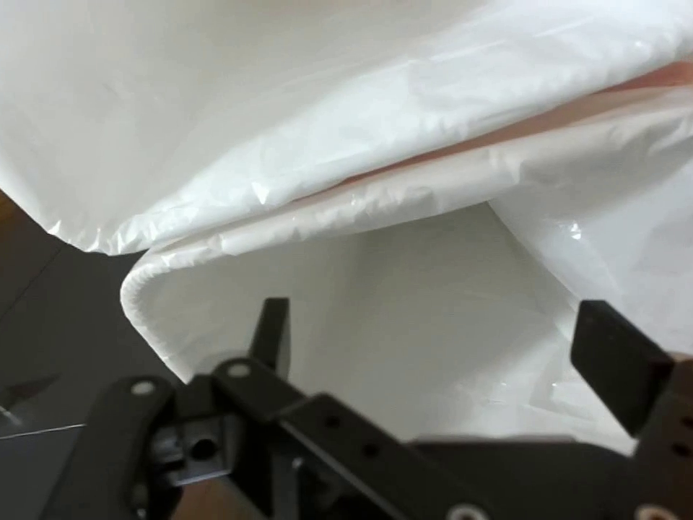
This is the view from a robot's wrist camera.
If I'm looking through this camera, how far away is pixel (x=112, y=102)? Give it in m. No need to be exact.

0.33 m

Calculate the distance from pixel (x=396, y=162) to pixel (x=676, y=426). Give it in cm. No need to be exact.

18 cm

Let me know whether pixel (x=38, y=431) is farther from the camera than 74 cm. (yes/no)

No

